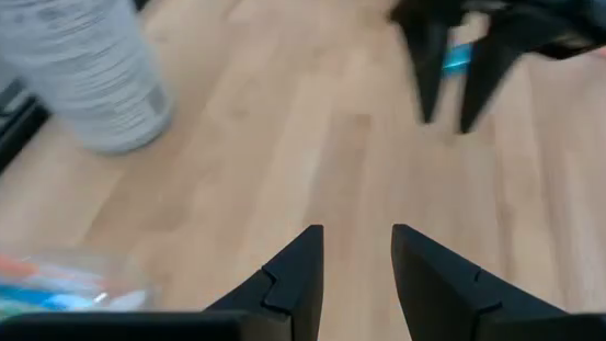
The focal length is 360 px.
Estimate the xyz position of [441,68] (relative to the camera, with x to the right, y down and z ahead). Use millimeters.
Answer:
(81, -59, 203)

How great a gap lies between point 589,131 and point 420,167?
0.21m

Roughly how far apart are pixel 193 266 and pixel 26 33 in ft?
0.68

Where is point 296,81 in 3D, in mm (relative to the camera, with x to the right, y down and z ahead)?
(-7, -107, 430)

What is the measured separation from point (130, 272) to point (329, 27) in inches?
15.04

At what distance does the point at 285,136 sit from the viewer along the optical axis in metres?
0.39

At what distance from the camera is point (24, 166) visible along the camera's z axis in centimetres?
36.4

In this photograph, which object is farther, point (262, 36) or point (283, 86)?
point (262, 36)

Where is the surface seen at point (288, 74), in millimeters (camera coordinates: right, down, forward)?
(-17, -118, 437)

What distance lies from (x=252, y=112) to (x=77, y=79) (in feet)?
0.55

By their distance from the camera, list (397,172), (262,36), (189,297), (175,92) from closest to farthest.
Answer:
(189,297), (397,172), (175,92), (262,36)

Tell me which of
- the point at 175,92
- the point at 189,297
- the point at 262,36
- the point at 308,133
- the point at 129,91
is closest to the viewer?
the point at 189,297

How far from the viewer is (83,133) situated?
0.34 metres

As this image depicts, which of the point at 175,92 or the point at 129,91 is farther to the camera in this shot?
the point at 175,92

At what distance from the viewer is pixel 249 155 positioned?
1.220 ft

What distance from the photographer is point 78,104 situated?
0.31 meters

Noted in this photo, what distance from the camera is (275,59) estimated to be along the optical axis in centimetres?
45.2

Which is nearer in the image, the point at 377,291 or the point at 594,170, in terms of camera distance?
the point at 377,291

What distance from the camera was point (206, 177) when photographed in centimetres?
35.7

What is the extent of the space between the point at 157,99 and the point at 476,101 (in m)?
0.29

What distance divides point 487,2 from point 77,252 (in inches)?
14.45

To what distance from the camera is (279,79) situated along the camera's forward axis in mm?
432

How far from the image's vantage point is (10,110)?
37.8 cm
